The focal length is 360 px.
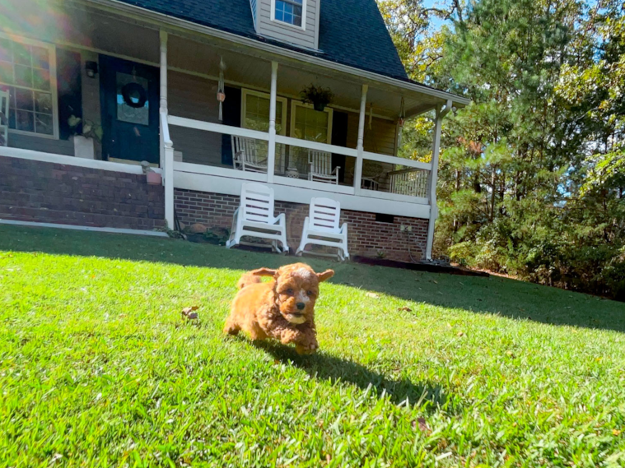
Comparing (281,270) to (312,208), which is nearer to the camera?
(281,270)

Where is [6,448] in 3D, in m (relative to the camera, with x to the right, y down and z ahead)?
(-0.93, 0.65, 0.97)

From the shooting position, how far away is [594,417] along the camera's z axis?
166cm

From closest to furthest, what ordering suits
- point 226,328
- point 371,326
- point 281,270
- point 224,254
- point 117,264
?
point 281,270
point 226,328
point 371,326
point 117,264
point 224,254

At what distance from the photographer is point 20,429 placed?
1.06 meters

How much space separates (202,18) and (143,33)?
1.63 metres

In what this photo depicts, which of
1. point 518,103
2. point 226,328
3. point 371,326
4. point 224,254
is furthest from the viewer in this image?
point 518,103

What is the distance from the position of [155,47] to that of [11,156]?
4.02m

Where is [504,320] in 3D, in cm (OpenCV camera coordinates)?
(194, 90, 385)

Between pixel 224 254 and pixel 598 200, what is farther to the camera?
pixel 598 200

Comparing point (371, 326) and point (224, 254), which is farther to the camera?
point (224, 254)

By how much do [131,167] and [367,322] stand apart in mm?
6366

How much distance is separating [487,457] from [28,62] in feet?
35.9

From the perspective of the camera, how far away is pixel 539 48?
11.9 metres

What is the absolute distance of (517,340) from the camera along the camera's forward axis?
2990 millimetres

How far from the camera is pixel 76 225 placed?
5.88 m

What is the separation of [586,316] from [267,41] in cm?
776

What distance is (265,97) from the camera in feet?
34.4

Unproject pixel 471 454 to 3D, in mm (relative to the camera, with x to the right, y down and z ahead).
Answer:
(559, 789, 1298)

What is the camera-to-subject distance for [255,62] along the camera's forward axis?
8831 mm

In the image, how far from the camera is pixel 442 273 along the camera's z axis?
794 cm

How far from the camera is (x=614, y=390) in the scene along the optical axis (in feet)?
6.90

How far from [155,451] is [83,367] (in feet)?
2.33
